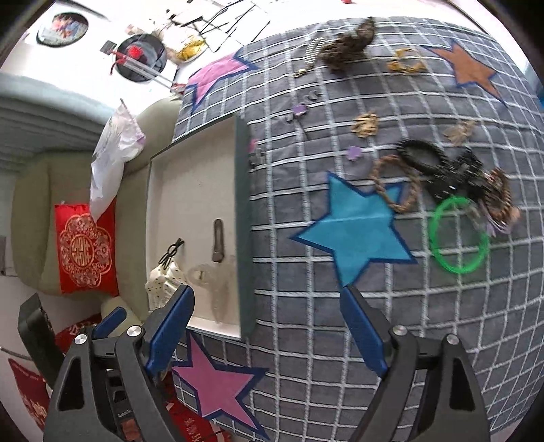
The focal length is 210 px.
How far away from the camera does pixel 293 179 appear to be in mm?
245

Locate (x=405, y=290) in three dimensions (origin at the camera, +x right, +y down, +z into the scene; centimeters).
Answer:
(13.7, 6.9, 17.5)

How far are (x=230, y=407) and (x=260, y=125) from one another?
17.78 inches

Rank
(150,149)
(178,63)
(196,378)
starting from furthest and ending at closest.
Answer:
(178,63)
(150,149)
(196,378)

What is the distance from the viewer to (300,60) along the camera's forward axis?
0.886 ft

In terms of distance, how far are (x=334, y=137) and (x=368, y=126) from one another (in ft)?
0.15

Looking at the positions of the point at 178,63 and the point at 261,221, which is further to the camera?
the point at 178,63

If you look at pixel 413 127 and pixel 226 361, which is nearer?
pixel 413 127

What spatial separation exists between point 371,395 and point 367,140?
303mm

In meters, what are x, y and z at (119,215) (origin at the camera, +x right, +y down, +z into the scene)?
(-0.564, -0.030, 0.632)

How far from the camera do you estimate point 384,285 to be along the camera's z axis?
7.32 inches

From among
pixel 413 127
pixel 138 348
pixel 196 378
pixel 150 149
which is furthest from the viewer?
pixel 150 149

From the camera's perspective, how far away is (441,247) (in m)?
0.16

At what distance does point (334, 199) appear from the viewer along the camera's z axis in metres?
0.22

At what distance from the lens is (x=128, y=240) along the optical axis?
1.913 feet

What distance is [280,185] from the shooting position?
25.2cm

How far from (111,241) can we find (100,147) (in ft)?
1.32

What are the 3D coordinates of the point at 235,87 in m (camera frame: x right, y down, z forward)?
(-0.064, -0.243, 0.321)

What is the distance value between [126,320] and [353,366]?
731 mm

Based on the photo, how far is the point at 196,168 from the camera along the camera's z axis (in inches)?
12.61

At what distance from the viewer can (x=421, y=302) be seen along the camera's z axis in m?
0.16

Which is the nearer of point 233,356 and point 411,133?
point 411,133

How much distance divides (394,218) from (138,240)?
649 millimetres
